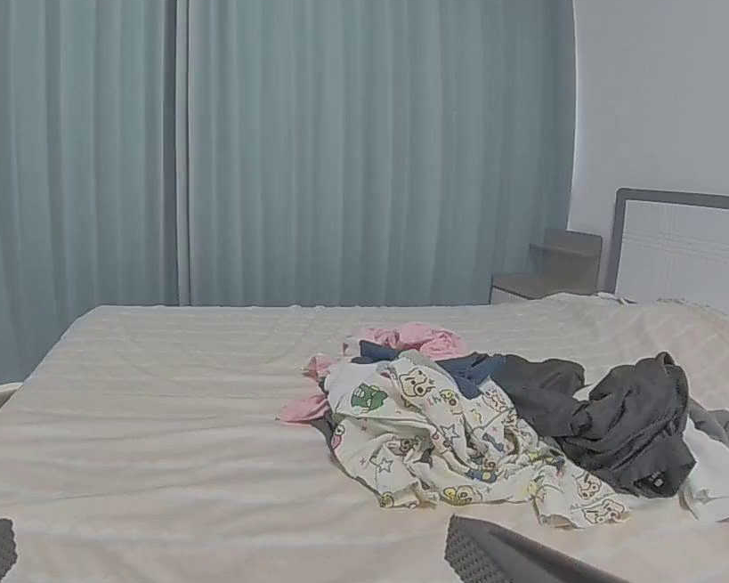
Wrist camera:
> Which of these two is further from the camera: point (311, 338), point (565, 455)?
point (311, 338)
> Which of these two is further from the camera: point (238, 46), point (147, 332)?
point (238, 46)
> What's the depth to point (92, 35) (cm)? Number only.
126.6
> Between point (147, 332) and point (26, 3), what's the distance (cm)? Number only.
128.3
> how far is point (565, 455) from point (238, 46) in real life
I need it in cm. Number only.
153.7
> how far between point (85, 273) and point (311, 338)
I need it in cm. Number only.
92.5
